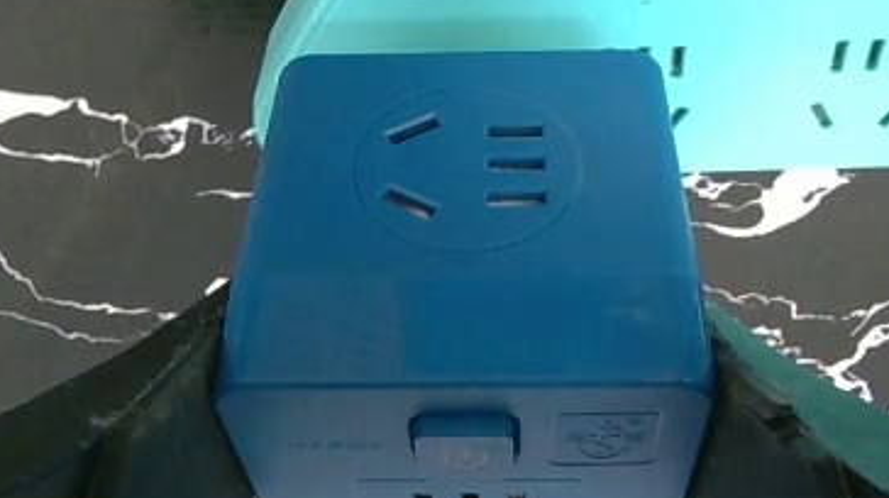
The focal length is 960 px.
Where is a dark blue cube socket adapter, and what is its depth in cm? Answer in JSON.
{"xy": [465, 389], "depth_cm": 11.1}
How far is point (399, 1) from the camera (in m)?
0.164
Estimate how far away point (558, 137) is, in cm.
13.2
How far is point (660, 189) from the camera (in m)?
0.126
